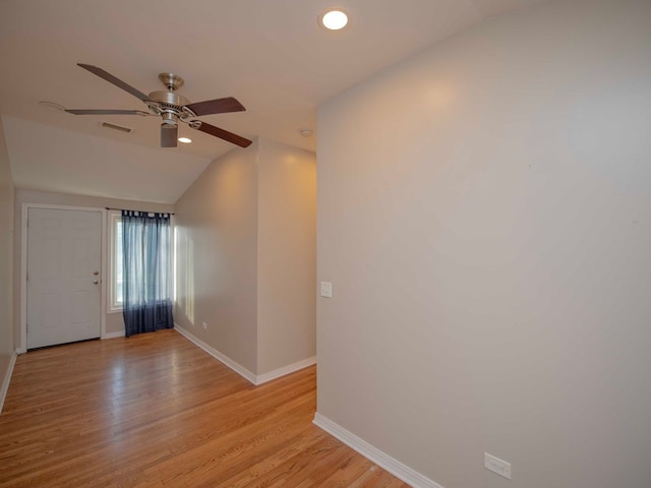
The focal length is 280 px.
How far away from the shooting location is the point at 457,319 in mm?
1595

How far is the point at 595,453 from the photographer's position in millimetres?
1198

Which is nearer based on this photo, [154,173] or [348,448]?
[348,448]

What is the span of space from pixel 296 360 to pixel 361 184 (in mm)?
2394

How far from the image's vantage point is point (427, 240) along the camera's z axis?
173cm

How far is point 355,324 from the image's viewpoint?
2125 millimetres

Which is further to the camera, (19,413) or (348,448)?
(19,413)

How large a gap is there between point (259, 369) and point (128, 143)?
3.14m

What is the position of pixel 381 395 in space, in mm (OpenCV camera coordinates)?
(397, 1069, 1954)

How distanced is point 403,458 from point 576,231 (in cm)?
169

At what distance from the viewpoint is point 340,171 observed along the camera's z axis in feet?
7.38

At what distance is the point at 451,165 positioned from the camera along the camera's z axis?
1629 mm

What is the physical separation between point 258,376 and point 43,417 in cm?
187

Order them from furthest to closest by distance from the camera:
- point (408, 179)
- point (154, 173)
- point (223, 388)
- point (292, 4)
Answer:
point (154, 173), point (223, 388), point (408, 179), point (292, 4)

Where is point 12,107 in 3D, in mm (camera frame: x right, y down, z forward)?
(-2751, -1203, 2445)

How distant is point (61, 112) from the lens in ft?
8.39

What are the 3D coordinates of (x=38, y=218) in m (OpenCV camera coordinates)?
(-4.32, -0.39, 4.18)

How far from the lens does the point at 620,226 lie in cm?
115

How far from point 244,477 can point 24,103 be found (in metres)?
3.44

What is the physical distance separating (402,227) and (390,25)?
3.80 feet

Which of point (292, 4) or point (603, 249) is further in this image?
point (292, 4)

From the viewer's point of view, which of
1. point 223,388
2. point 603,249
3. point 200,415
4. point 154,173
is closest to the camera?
point 603,249

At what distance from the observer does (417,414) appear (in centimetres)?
176
